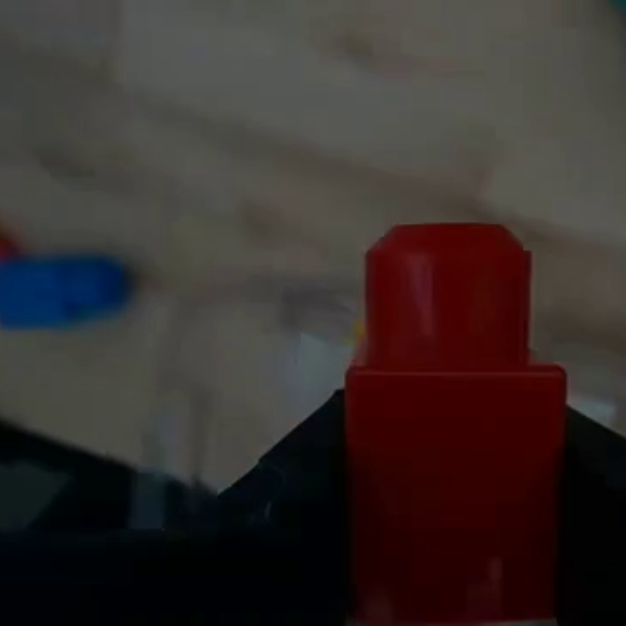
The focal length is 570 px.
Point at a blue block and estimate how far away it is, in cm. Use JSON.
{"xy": [54, 293], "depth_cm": 27.2}
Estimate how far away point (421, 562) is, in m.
0.082
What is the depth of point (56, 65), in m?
0.277
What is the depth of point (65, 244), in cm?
30.0
